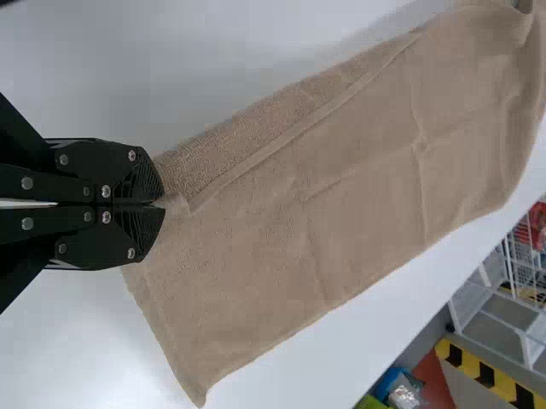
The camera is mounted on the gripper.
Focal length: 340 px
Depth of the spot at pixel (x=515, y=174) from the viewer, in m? 0.57 m
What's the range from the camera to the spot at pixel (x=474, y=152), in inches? 20 in
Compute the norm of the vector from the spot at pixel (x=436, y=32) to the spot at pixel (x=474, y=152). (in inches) 8 in
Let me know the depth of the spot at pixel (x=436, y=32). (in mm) 424 mm
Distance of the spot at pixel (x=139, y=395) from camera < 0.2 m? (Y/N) N
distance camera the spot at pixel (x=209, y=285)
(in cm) 34 cm
